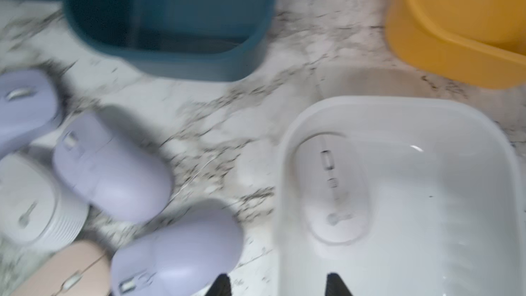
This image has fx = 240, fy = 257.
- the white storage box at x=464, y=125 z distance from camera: 6.9 inches
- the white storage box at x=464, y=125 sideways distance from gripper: right: 5.3 inches
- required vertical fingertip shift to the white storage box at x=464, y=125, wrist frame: up: 1.1 inches
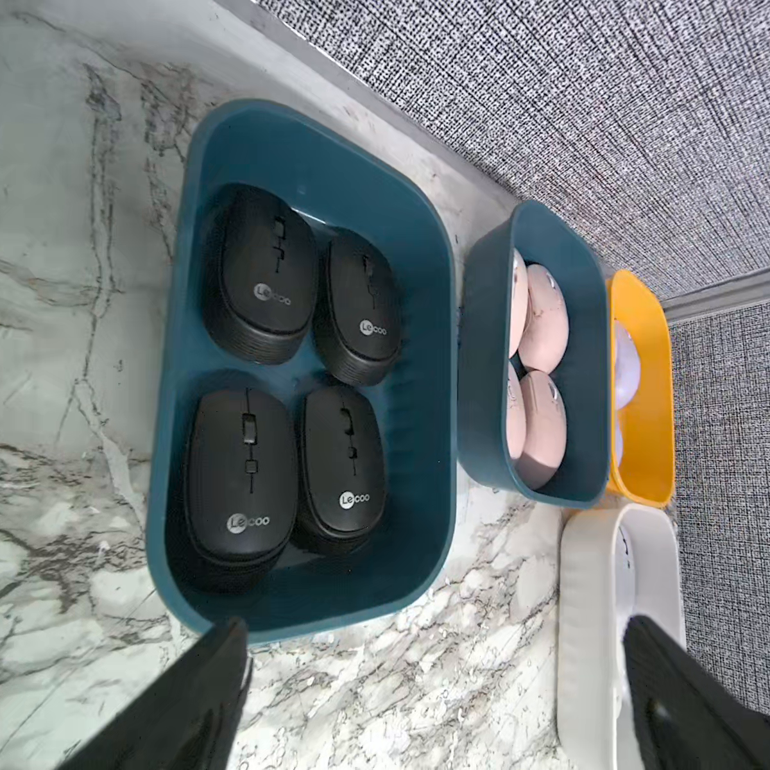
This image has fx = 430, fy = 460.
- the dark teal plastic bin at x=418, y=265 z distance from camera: 12.6 inches
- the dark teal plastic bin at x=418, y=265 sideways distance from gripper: left: 0.2 inches
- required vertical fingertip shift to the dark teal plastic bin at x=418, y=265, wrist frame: up: 0.9 inches
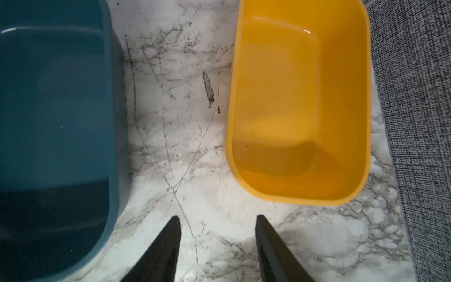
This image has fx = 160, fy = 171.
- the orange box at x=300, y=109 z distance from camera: 9.3 inches
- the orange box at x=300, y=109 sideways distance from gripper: right: 4.6 inches
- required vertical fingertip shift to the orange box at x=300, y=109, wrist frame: up: 0.7 inches
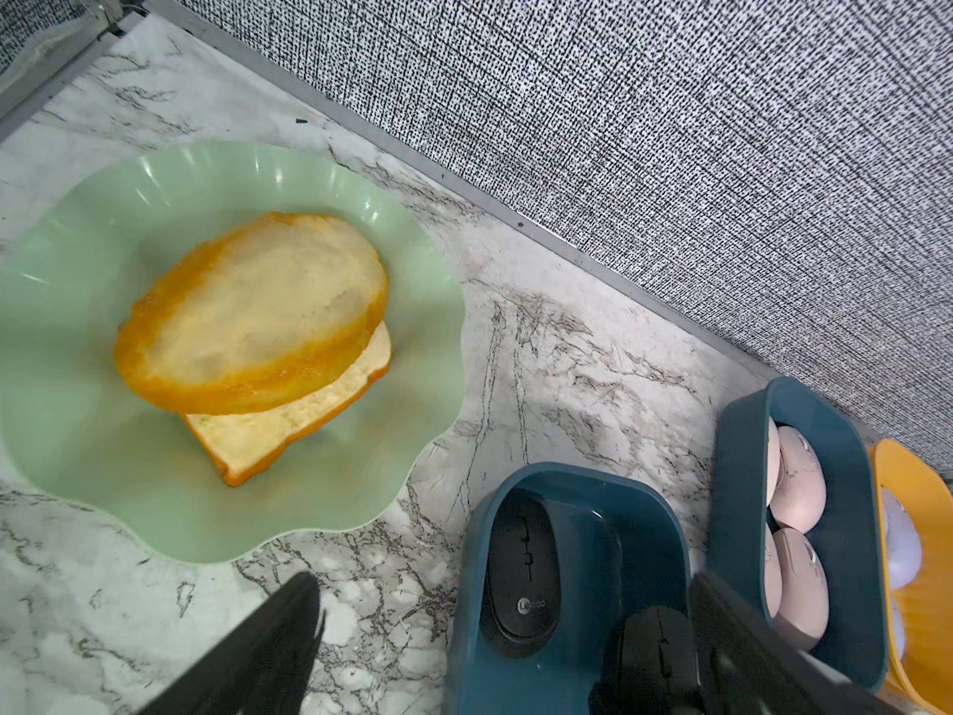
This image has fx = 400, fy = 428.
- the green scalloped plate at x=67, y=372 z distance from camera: 7.5 inches
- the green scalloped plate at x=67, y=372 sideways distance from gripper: left: 8.0 inches
